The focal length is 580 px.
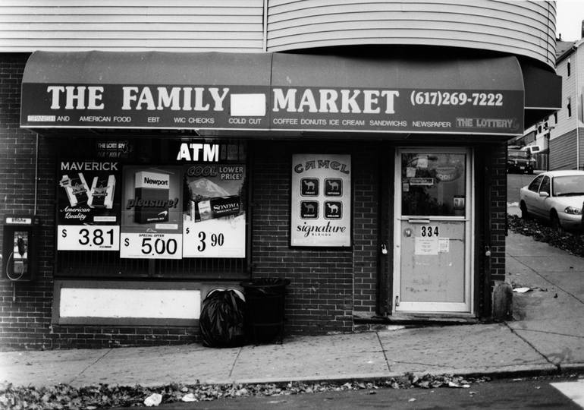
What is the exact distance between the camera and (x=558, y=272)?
1018 centimetres

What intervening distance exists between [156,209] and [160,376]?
8.28ft

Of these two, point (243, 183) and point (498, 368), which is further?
point (243, 183)

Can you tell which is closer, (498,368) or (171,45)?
(498,368)

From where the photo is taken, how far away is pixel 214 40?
26.1 ft

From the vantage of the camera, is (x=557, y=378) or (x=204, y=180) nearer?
(x=557, y=378)

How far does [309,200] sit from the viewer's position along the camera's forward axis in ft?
26.5

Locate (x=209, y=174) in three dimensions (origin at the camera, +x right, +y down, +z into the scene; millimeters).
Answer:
(-1157, -432, 8102)

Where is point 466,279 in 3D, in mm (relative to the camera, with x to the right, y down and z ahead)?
(2420, 1039, 8016)

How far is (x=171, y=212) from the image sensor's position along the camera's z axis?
8.12 m

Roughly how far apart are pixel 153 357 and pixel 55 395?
1615 millimetres

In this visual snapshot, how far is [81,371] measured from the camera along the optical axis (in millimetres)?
6871

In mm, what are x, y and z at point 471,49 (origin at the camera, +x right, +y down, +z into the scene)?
(2333, -2017, 7496)

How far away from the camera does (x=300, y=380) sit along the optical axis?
6004 mm

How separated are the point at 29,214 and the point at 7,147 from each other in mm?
1011

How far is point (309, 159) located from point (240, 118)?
136 centimetres

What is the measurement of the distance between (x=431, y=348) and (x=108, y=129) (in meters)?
4.95

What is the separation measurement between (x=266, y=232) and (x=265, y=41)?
2629mm

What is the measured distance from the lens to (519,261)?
11.3 m

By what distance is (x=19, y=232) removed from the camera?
26.4 feet

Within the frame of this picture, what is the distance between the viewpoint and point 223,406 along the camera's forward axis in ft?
18.0
